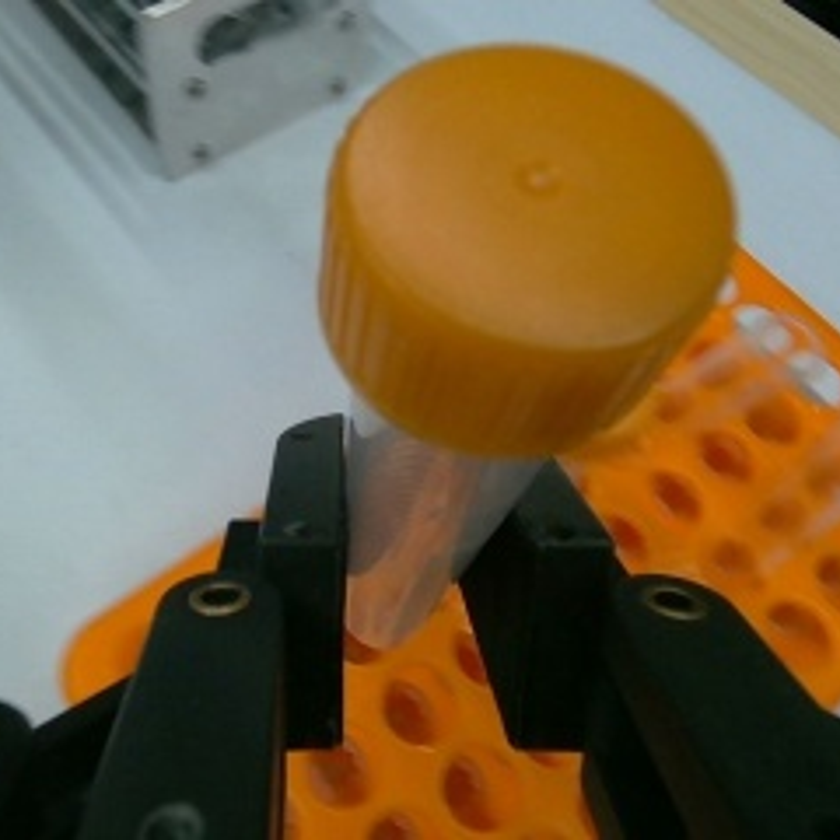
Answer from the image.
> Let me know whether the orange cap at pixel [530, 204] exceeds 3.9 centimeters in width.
no
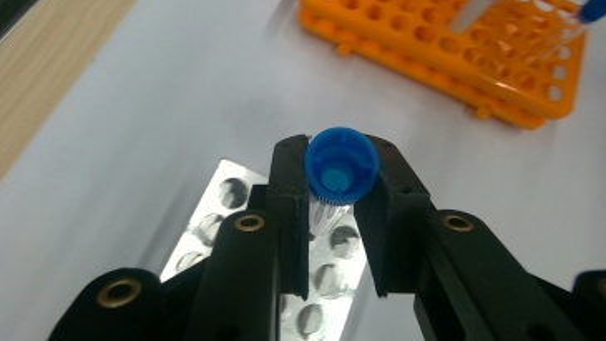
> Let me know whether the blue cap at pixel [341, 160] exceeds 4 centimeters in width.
no
